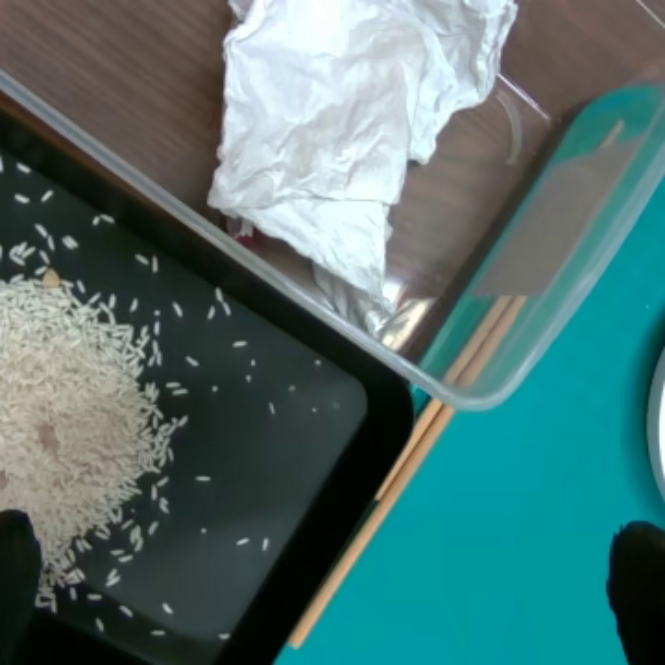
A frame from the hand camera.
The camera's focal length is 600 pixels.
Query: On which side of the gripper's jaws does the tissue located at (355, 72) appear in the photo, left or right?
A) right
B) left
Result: A
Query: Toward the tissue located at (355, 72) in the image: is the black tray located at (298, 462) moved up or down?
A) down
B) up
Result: B
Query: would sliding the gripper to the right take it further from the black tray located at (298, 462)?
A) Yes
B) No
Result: A
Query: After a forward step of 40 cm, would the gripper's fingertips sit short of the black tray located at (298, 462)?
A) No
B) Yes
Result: A
